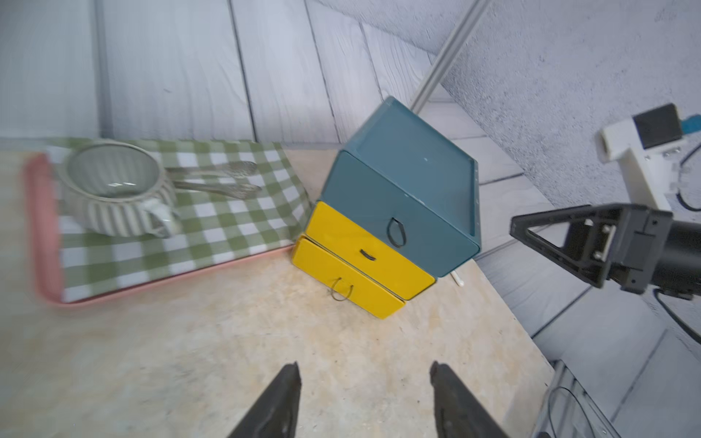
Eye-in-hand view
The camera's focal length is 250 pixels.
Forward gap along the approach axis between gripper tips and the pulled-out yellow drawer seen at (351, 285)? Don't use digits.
Twenty-five centimetres.
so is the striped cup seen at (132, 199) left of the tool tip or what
Yes.
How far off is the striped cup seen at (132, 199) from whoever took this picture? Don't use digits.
Twenty-seven centimetres.
